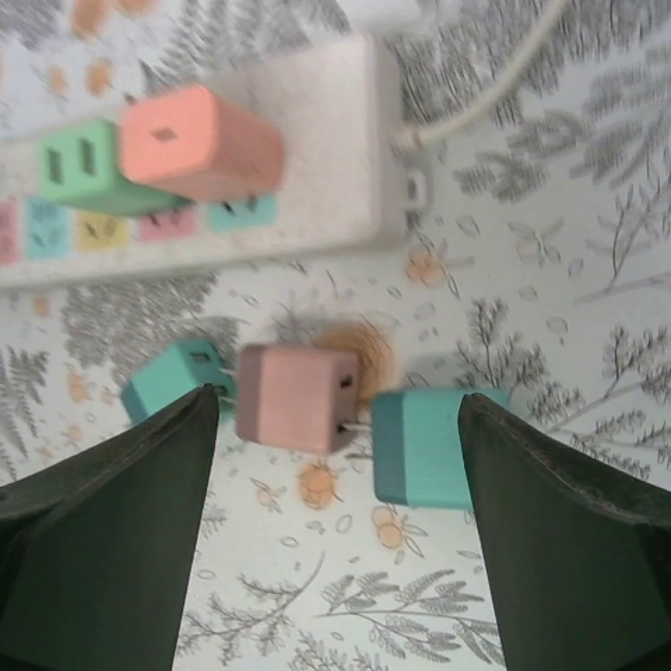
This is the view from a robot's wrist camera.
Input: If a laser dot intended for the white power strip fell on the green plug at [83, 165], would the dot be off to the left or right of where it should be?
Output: Left.
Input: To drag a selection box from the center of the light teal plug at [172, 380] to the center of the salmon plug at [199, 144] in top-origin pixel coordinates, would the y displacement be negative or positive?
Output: Negative.
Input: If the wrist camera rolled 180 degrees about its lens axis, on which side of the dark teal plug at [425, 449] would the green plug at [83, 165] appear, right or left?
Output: Right.
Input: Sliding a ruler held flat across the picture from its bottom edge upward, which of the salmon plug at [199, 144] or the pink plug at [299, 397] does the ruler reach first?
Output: The pink plug.
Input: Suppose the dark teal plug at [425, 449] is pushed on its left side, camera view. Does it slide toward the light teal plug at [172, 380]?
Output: No.
